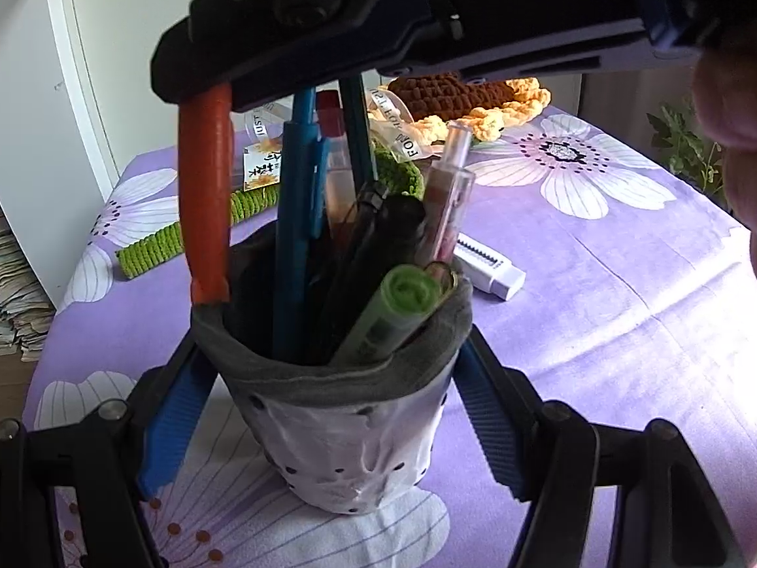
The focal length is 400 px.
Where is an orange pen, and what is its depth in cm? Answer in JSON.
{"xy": [204, 192], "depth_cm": 8.7}
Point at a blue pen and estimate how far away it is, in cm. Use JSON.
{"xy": [295, 218], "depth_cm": 9.8}
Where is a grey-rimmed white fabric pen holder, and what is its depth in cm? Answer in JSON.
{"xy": [344, 428], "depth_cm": 8.0}
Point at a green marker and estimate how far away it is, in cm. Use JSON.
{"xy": [389, 317], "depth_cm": 6.7}
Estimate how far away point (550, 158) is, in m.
0.369
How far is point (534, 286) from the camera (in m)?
0.222
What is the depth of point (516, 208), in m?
0.296
